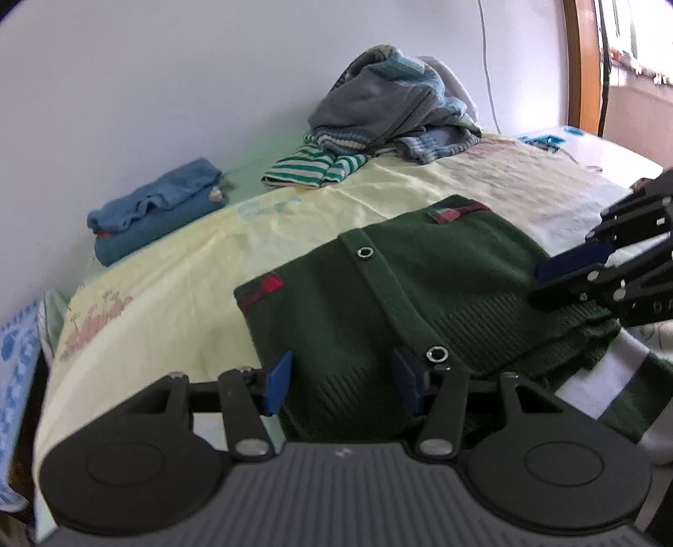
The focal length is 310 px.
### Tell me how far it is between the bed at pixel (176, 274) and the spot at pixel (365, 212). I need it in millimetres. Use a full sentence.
distance from the bed at pixel (176, 274) to the spot at pixel (365, 212) is roughly 228 millimetres

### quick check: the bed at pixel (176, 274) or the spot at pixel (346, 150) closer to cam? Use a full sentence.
Looking at the bed at pixel (176, 274) and the spot at pixel (346, 150), what sits nearer the lens is the bed at pixel (176, 274).

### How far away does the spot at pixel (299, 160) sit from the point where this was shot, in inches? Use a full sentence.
The spot at pixel (299, 160) is at a depth of 17.8 inches.

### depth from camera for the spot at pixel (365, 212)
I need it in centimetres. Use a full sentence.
Along the camera's viewing axis, the spot at pixel (365, 212) is 34.8 centimetres out.

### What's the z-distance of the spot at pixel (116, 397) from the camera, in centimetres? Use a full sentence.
In camera coordinates, the spot at pixel (116, 397) has a depth of 19.4 centimetres.

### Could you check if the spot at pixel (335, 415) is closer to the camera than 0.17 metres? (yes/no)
Yes.

